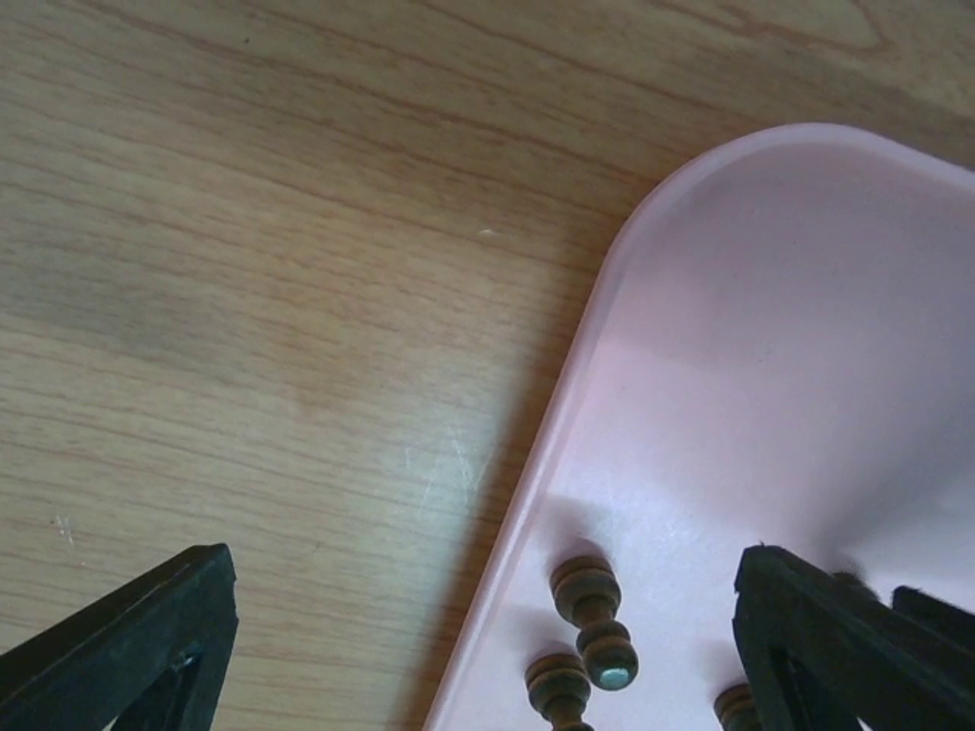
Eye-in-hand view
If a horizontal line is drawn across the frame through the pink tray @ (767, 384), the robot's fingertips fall below it.
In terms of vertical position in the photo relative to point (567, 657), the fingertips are further up.
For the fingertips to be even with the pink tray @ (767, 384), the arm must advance 42 mm.
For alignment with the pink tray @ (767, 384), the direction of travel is right.
